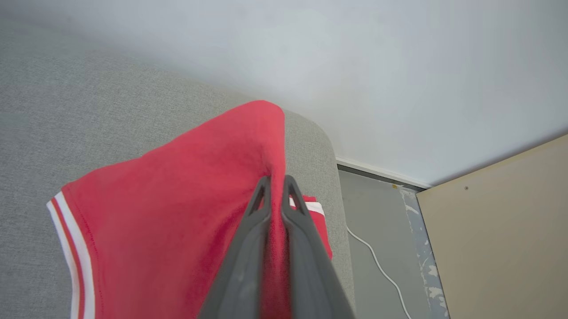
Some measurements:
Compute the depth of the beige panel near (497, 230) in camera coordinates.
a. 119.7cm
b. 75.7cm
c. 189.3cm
b
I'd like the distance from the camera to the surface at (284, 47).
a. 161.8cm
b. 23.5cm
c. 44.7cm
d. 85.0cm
c
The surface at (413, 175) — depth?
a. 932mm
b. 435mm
a
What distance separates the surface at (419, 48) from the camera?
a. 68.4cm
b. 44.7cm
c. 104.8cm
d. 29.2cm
b
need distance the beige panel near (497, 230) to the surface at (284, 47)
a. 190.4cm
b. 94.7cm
b
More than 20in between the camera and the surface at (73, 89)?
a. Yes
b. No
b
